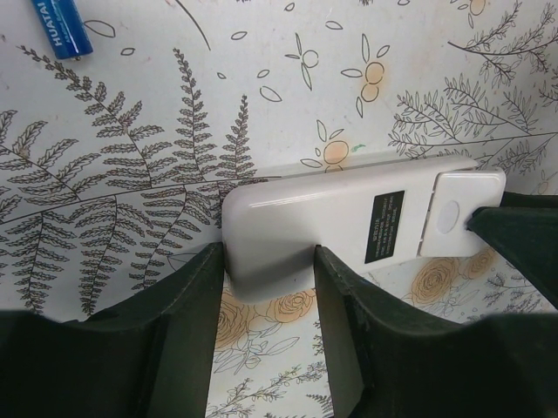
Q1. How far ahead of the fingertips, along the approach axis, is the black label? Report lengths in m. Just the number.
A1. 0.018

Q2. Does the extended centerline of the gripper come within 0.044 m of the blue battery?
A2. No

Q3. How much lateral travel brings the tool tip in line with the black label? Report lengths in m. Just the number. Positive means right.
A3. 0.053

